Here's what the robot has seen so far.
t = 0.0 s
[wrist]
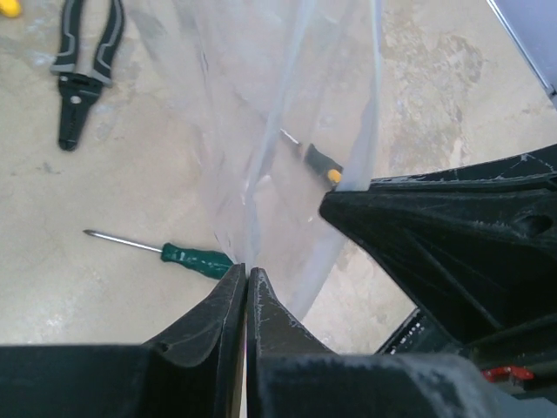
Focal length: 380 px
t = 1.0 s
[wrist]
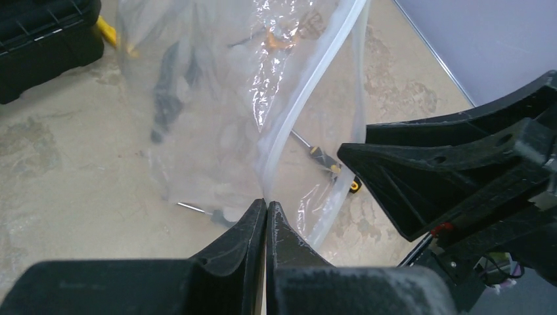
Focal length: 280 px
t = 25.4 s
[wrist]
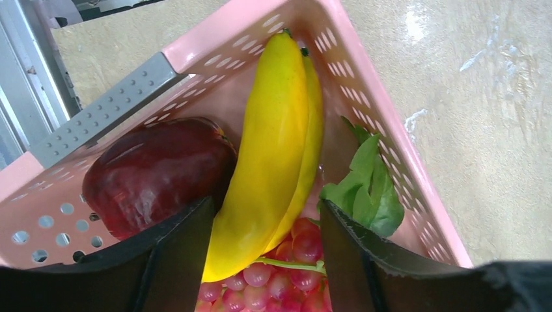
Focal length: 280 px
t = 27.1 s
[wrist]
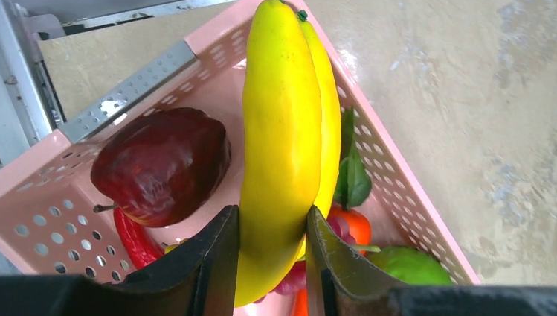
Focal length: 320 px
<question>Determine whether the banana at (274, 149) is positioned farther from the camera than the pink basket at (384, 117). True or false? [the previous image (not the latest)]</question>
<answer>True</answer>
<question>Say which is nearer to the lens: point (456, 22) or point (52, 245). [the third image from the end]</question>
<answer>I'd say point (52, 245).</answer>
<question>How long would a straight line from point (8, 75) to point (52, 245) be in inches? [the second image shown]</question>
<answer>8.2 inches or so.</answer>
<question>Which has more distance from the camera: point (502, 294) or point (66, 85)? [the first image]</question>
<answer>Point (66, 85) is further.</answer>
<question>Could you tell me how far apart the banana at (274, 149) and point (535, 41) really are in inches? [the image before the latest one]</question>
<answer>Somewhere around 7.2 inches.</answer>
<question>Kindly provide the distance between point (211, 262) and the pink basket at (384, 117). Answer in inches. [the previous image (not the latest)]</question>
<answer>Around 4.7 inches.</answer>
